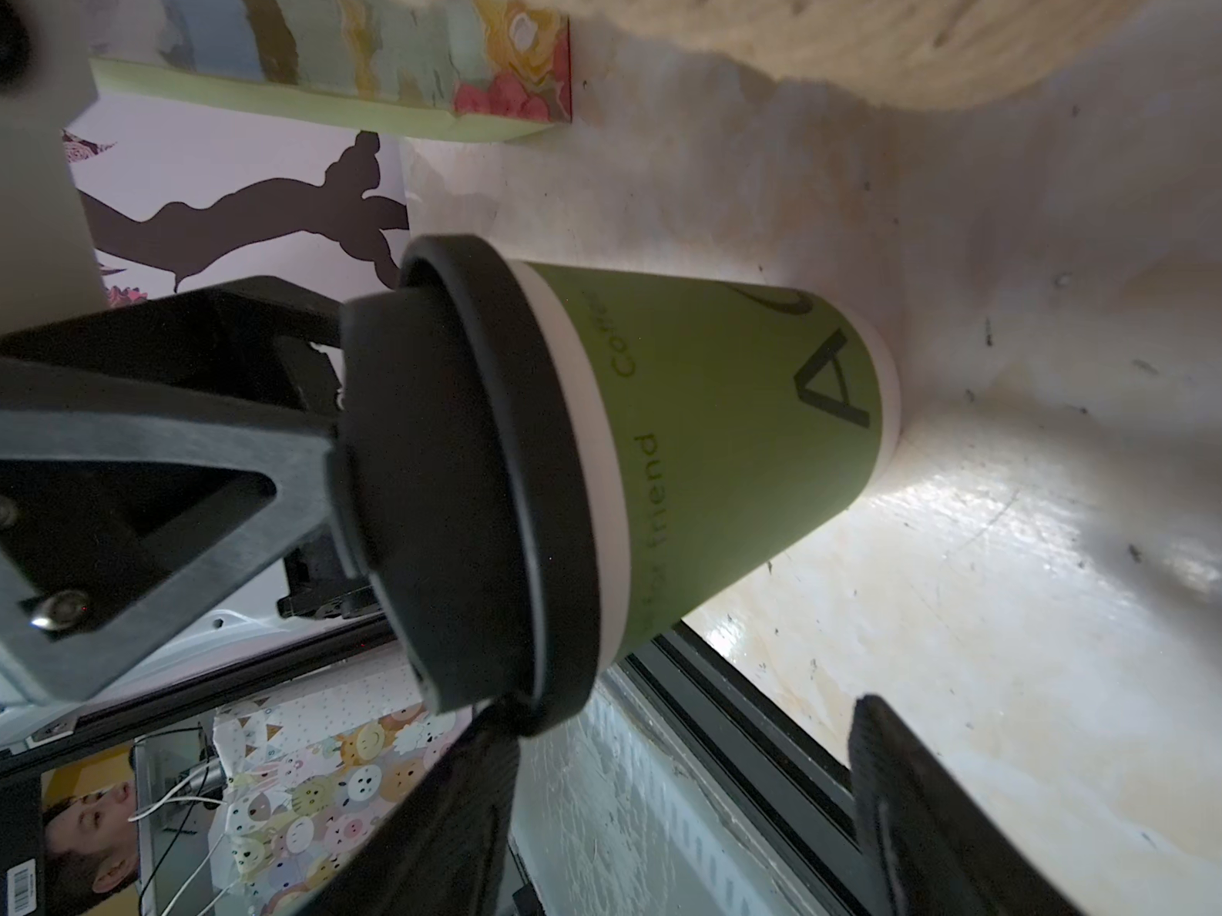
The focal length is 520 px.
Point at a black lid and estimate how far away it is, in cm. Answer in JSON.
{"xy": [459, 481], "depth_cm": 7.1}
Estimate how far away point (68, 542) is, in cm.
10.3
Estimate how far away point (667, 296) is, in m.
0.101
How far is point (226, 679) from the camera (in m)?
0.617
